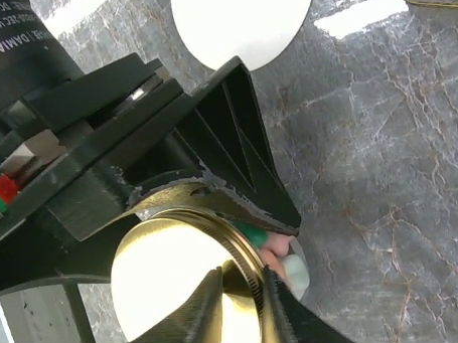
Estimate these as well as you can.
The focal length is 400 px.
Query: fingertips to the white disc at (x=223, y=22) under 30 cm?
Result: yes
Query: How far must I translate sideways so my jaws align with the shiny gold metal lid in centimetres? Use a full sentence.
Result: The left-right offset of the shiny gold metal lid with respect to the end effector is 3.2 cm to the left.
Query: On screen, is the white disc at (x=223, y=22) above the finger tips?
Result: Yes.
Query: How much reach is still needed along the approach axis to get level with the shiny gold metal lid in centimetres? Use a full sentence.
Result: The shiny gold metal lid lies ahead of the gripper tips, along the gripper axis, by 1.6 cm.
